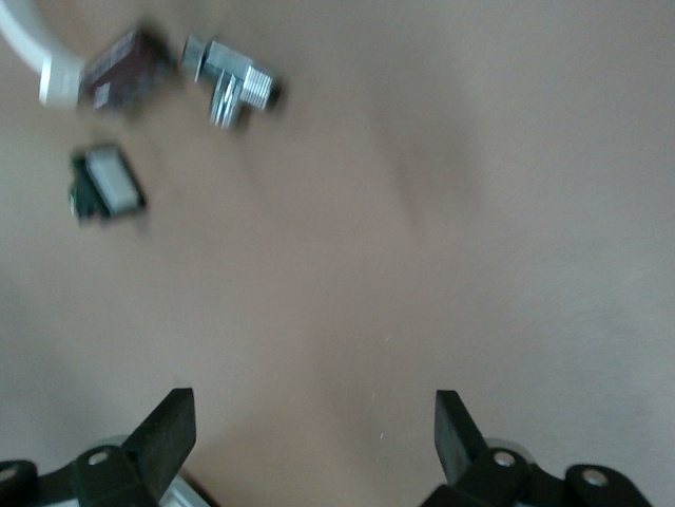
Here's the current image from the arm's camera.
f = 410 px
axial distance tip to the metal fitting at (228,86):
8.7 cm
Image vertical correction to aim the gripper at the metal fitting at (228,86):
up
the metal fitting at (228,86) left-right relation to gripper:
left
